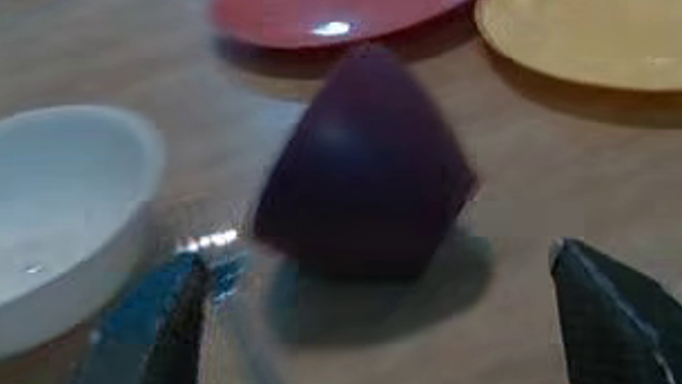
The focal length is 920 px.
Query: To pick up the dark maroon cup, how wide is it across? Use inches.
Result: Approx. 2.6 inches.
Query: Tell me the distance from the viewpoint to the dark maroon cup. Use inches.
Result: Approx. 12.7 inches.
